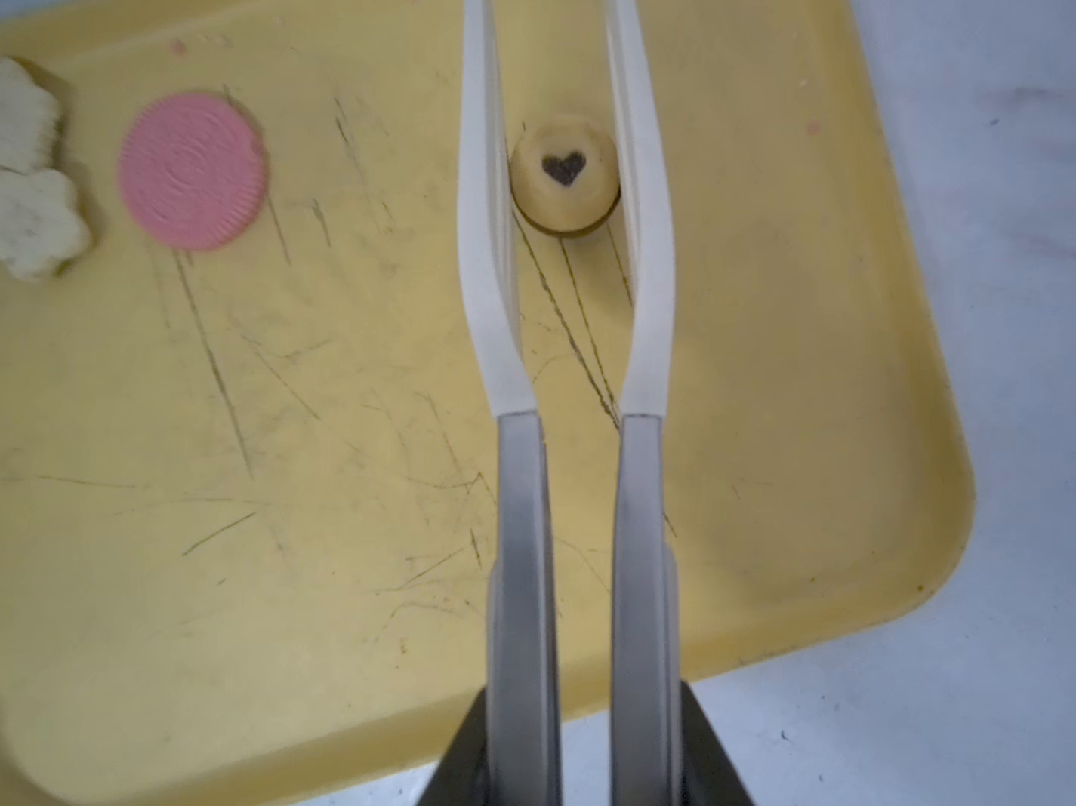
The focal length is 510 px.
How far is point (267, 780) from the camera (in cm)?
15.0
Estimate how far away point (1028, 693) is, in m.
0.157
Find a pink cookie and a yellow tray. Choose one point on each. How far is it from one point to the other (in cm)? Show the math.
Pink cookie: pixel (189, 164), depth ≈ 14.8 cm
Yellow tray: pixel (189, 450), depth ≈ 15.0 cm
Offset across the image ≈ 7.8 cm
Depth offset = 15.0 - 14.8 = 0.2 cm
Straight-line distance = sqrt(offset across the image^2 + depth offset^2) = sqrt(7.8^2 + 0.2^2) = 7.8 cm
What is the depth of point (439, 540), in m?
0.151
